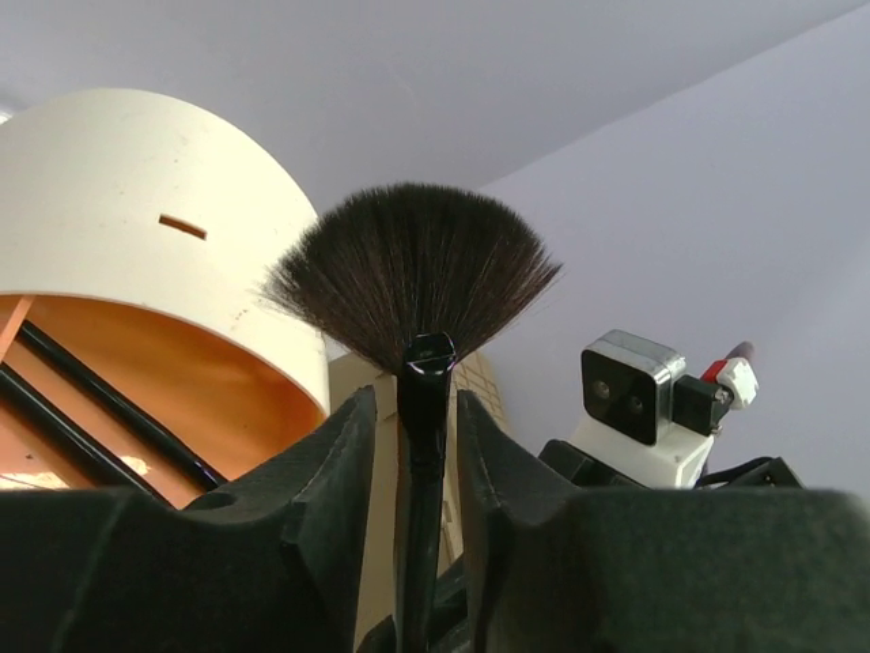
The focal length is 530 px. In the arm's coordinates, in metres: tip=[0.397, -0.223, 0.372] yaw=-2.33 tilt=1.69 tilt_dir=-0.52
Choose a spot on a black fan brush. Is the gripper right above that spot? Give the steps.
Black fan brush: pixel (412, 272)
Spot straight below the gripper: (1, 565)
Error right in the image ≈ -0.032 m (measured in the arm's xy plane; from this camera angle, the point appears right of the landing spot)
Error up in the image ≈ 0.007 m
Image right, in the arm's axes = (cos(yaw), sin(yaw)) = (cos(-2.33), sin(-2.33)) = (-0.688, -0.725)
Image up, in the arm's axes = (-sin(yaw), cos(yaw)) = (0.725, -0.688)
Move = error right × image right + error up × image up = -0.032 × (-0.688, -0.725) + 0.007 × (0.725, -0.688) = (0.027, 0.018) m
Target = tip + move = (0.397, -0.223) + (0.027, 0.018) = (0.424, -0.205) m
Length of the move = √(0.027² + 0.018²) = 0.032 m
Lined up (within 0.02 m)? 0.032 ≥ 0.02, so no
